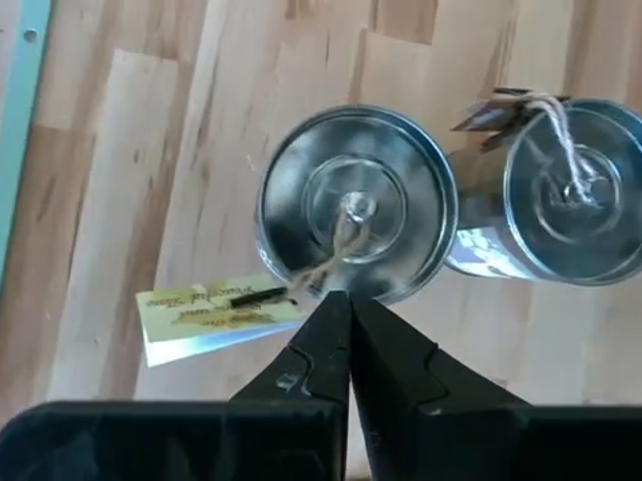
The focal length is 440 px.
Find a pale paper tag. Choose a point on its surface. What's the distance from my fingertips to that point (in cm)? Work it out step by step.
Where the fingertips would meet: at (346, 320), depth ≈ 11.0 cm
Pale paper tag: at (191, 322), depth ≈ 13.5 cm
Ahead = object depth - fingertip depth = 13.5 - 11.0 = 2.5 cm
Right of the fingertips ≈ -4.6 cm
Down from the fingertips ≈ 0.5 cm
Straight-line distance = sqrt(ahead^2 + right^2 + down^2) = sqrt(2.5^2 + (-4.6)^2 + 0.5^2) = 5.3 cm
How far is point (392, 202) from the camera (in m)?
0.166
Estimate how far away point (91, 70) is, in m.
0.234
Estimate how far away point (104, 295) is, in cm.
23.3
